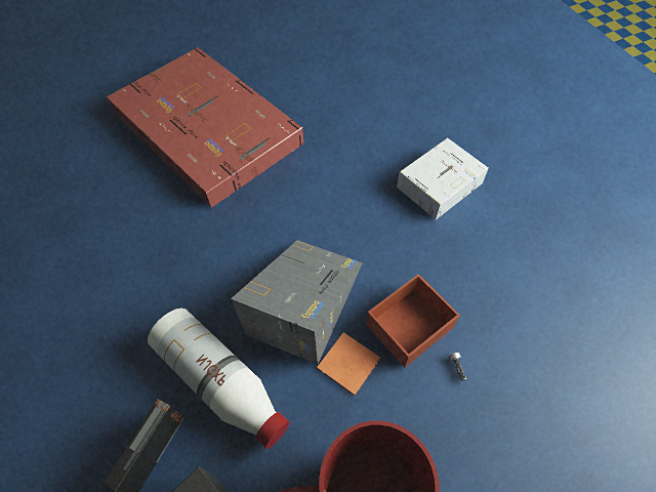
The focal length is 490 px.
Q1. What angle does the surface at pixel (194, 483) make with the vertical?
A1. Approximately 90 deg.

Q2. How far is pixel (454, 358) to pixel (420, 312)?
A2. Approximately 6.0 cm.

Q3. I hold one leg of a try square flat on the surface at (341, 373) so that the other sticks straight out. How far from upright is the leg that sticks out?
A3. Approximately 0 deg.

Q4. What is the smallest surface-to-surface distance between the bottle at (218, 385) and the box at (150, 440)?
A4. Approximately 2.2 cm.

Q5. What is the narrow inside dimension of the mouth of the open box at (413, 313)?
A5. Approximately 5.5 cm.

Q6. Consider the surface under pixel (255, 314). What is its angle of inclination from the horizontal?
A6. Approximately 89 deg.

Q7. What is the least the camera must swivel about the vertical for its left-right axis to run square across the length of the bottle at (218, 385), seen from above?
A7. Approximately 47 deg.

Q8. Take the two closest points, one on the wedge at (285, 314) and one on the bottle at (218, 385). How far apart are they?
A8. Approximately 2.5 cm.

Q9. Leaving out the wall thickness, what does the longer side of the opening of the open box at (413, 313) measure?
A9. Approximately 6.4 cm.

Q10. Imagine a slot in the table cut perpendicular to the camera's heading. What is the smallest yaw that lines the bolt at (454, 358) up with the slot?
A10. Approximately 76 deg.

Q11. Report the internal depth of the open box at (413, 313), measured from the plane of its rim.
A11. Approximately 3.0 cm.

